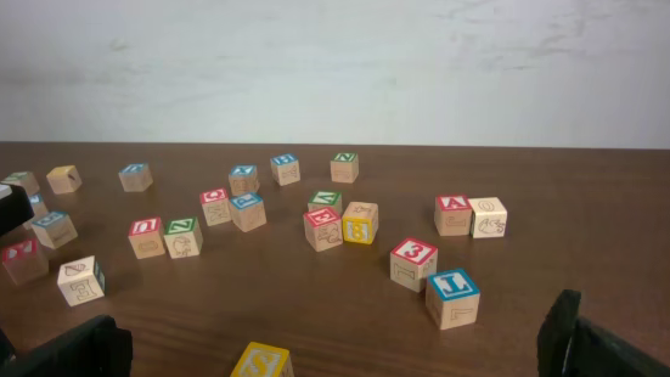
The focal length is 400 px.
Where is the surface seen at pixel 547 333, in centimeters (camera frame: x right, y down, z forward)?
(4.9, 3.3, 9.2)

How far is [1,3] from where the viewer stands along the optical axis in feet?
2.142

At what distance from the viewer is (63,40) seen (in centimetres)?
66.3

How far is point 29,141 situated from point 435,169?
819mm

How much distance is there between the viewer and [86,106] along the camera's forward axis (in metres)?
0.721

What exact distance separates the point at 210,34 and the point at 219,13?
0.116 ft

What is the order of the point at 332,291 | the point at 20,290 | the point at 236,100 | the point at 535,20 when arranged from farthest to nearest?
the point at 236,100 > the point at 535,20 > the point at 20,290 > the point at 332,291

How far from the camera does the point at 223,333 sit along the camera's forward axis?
0.316 meters

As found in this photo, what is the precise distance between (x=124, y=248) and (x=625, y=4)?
65.0 centimetres

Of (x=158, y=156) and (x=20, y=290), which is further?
(x=158, y=156)

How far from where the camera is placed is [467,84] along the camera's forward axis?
22.26 inches

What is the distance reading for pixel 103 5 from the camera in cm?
61.6

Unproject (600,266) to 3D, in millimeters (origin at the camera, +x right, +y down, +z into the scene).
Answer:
(234, 70, 358)

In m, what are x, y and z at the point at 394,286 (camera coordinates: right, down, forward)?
(0.052, 0.087, 0.351)

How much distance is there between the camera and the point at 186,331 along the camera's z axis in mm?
319

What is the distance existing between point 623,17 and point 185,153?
642mm

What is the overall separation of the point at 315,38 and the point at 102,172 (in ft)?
1.317

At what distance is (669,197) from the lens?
0.447 metres

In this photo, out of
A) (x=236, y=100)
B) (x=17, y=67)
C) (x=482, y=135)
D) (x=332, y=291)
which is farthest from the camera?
(x=17, y=67)

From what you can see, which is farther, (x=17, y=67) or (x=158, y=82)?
(x=17, y=67)

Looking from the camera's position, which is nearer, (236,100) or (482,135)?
(482,135)

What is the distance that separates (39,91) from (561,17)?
2.880 feet

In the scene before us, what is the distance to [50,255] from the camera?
1.395ft
